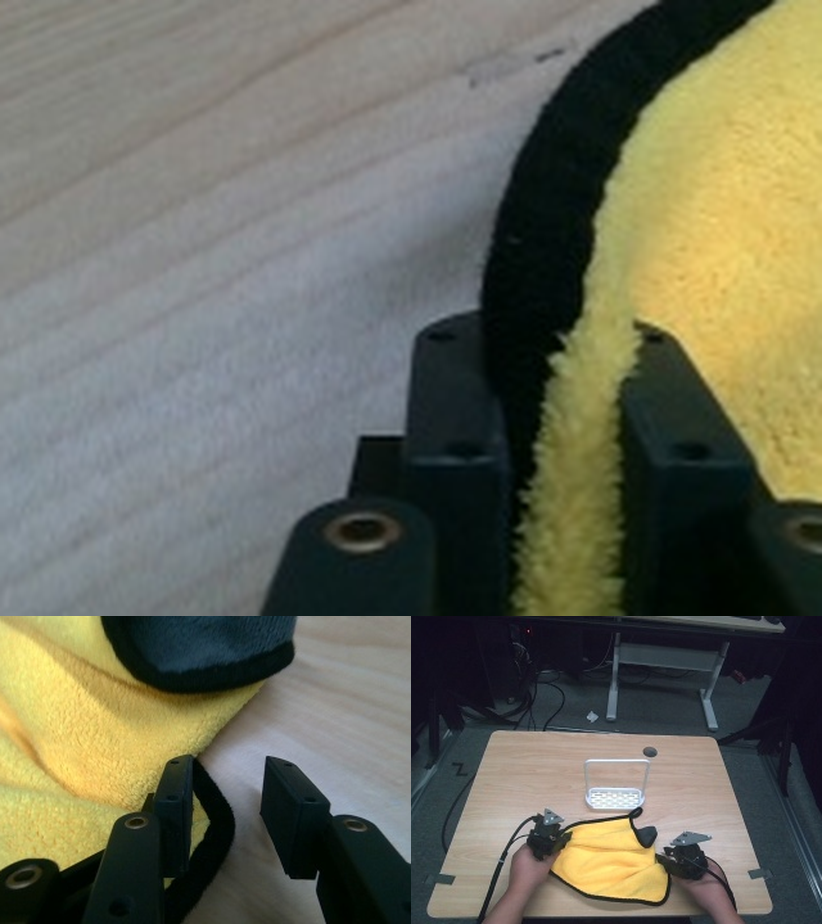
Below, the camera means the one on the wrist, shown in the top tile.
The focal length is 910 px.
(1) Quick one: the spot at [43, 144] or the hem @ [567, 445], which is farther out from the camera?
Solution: The spot at [43, 144]
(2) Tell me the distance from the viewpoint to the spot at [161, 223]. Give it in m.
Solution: 0.126 m
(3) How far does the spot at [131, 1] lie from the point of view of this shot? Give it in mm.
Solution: 143 mm
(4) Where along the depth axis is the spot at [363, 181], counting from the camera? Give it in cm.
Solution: 13.0 cm
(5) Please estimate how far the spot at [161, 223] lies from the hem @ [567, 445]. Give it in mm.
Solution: 68 mm
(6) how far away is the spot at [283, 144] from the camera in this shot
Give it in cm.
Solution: 13.2 cm
